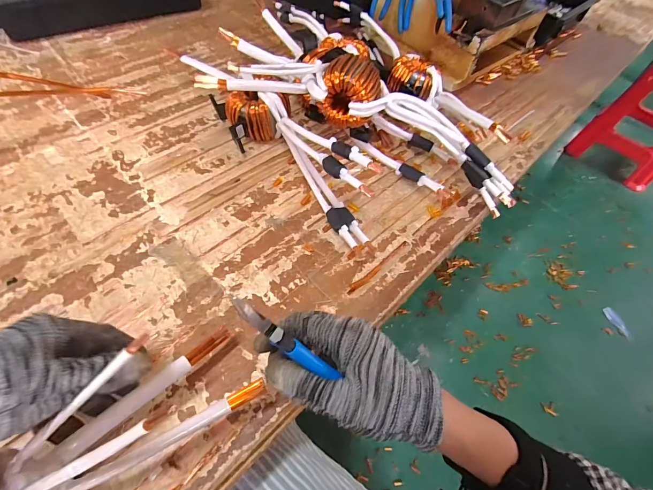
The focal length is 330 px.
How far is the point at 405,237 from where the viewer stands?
40.1 centimetres

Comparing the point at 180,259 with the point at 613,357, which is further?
the point at 613,357

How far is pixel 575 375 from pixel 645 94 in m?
1.451

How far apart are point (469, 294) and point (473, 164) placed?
3.006 feet

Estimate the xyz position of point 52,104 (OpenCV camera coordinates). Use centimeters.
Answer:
(-40.0, -20.6, 48.0)

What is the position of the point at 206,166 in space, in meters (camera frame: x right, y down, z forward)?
(-0.160, -0.106, 0.440)

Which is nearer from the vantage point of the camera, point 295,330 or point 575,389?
point 295,330

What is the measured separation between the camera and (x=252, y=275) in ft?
1.158

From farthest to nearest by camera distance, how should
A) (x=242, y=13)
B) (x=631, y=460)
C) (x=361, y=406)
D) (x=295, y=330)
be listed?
(x=631, y=460)
(x=242, y=13)
(x=295, y=330)
(x=361, y=406)

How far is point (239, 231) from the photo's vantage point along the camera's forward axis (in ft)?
1.260

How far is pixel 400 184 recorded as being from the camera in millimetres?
456

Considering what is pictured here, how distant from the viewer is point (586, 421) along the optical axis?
119.4 centimetres

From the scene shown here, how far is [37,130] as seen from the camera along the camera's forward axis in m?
0.447

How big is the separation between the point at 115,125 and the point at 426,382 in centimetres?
51.5

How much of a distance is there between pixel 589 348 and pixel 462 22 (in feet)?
3.892

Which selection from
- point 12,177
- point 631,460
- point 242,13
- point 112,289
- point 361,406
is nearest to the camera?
point 361,406

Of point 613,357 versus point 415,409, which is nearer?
point 415,409

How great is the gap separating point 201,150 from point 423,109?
30.2 centimetres

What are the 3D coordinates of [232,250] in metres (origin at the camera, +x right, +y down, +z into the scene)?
(-0.106, 0.006, 0.368)

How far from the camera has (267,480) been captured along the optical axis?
1.108 ft

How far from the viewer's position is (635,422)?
1099 mm

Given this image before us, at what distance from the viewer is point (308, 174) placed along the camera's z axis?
1.424 ft

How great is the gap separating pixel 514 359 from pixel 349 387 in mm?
1065
